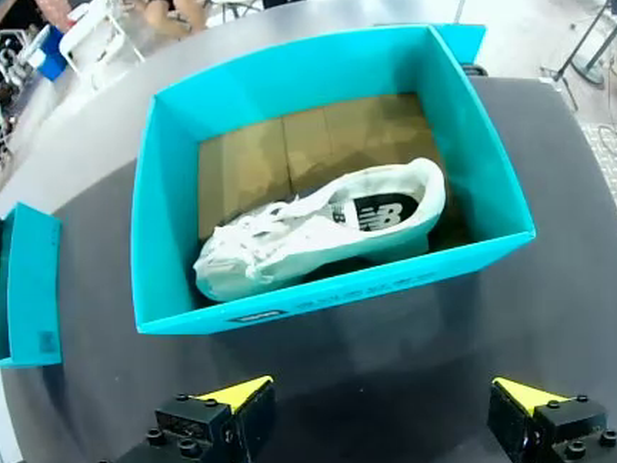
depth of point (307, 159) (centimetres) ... 41.4
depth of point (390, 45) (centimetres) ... 33.5
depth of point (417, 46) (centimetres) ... 33.3
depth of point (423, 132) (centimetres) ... 39.7
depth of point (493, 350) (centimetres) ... 29.4
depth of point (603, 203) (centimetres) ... 31.5
